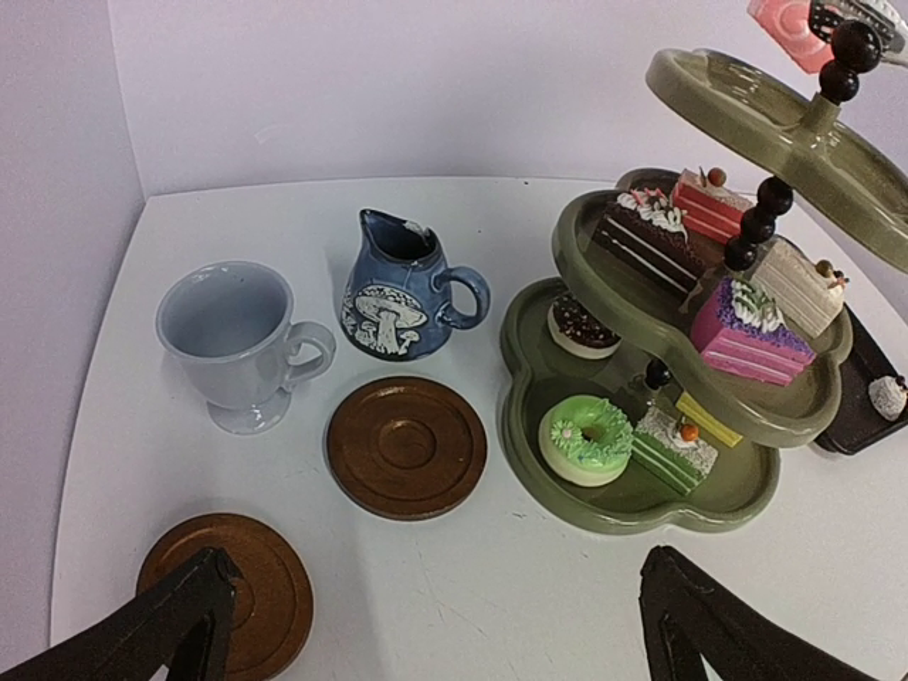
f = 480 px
Compare the brown coaster located at (405, 436) and the pink cake located at (739, 332): which one is farther from the gripper's fingertips?
Answer:
The brown coaster.
Which direction should the gripper move sideways to line up with the white mug located at (224, 325)?
Answer:
Left.
In the picture, does the path from the brown coaster located at (405, 436) to the white mug located at (224, 325) go down or up?
Answer:
Up.
